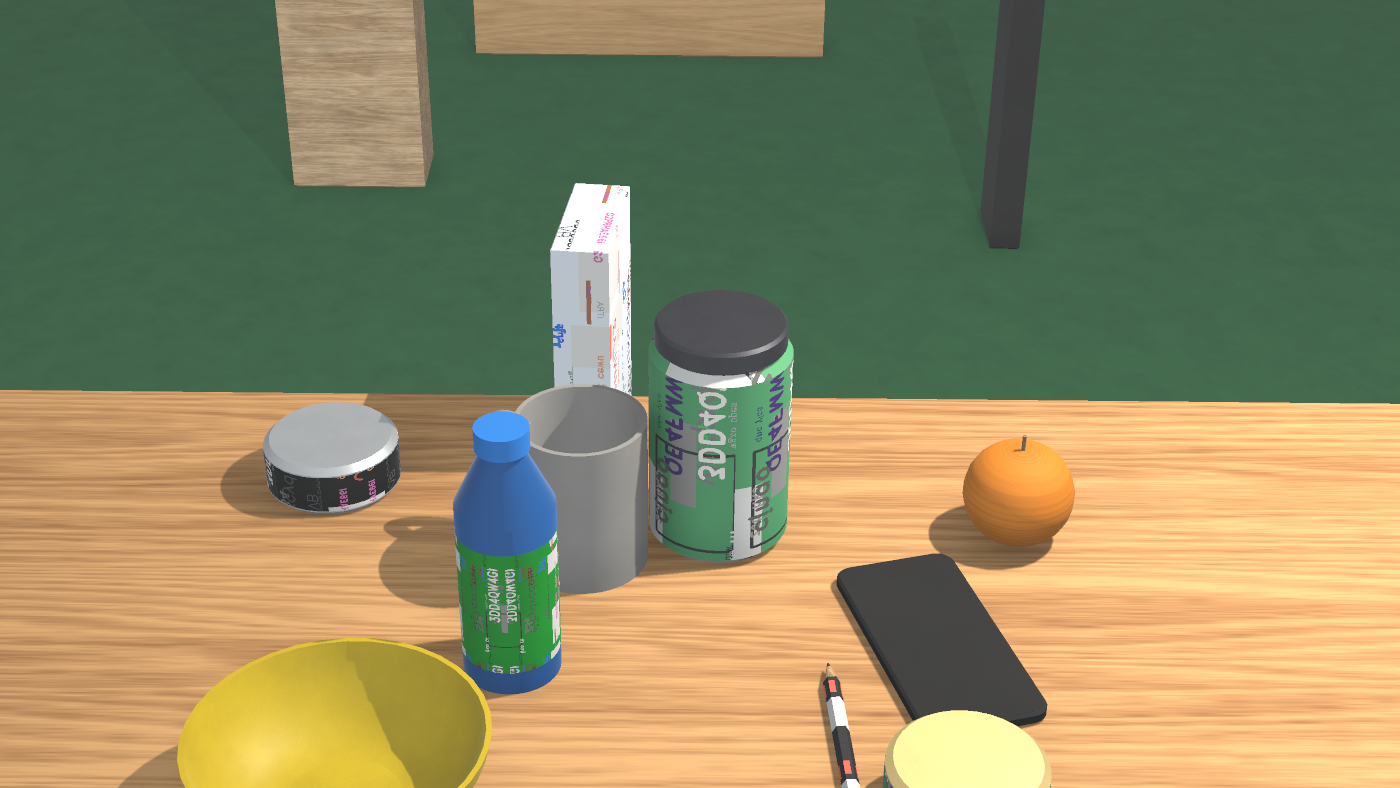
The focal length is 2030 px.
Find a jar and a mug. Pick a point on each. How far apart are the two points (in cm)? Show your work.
Jar: pixel (719, 425), depth ≈ 117.9 cm
Mug: pixel (593, 481), depth ≈ 117.0 cm
Gap in the image plane ≈ 7.9 cm
Depth gap = 117.9 - 117.0 = 0.9 cm
Straight-line distance = sqrt(gap in the image plane^2 + depth gap^2) = sqrt(7.9^2 + 0.9^2) = 8.0 cm
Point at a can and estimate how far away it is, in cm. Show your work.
Location: (332, 458)
Opposite edges: (265, 464), (399, 451)
Size in pixels = sqrt((399 - 265)^2 + (464 - 451)^2) = 135 px
Actual size ≈ 8.3 cm
Depth = focal length * actual size / size in pixels = 2030 * 8.3 / 135 = 124.8 cm
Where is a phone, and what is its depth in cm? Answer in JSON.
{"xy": [938, 640], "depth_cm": 116.4}
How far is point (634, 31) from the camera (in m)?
4.320
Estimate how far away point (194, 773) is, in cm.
102.3
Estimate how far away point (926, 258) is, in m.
3.580
